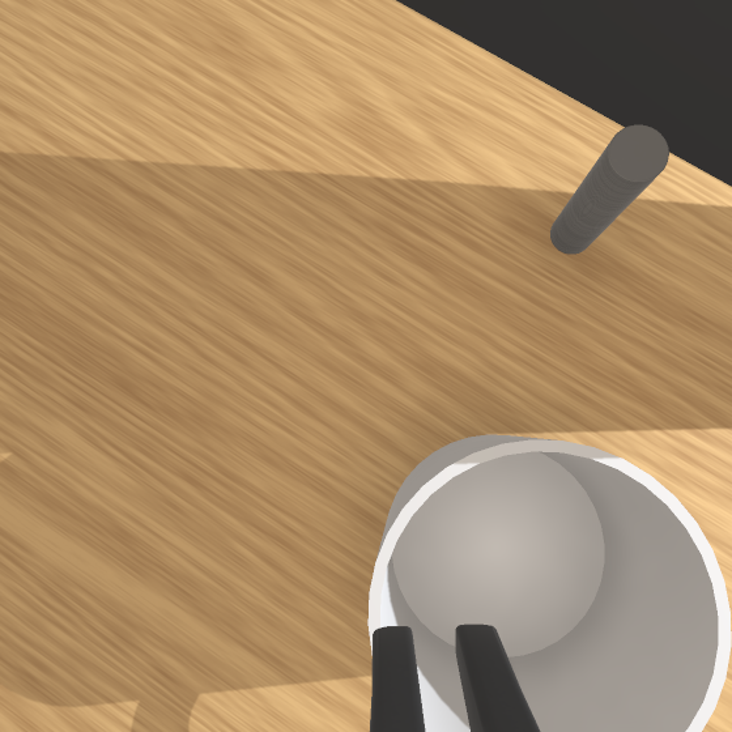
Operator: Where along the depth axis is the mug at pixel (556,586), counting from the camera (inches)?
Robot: 9.8 inches
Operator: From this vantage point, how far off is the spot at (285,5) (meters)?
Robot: 0.282 meters
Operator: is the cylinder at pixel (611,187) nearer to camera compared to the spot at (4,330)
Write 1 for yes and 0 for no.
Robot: 1
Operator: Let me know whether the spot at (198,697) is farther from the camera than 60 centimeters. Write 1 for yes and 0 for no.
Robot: 0
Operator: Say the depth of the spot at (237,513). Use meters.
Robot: 0.263 meters
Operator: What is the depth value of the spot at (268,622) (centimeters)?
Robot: 25.8 centimeters
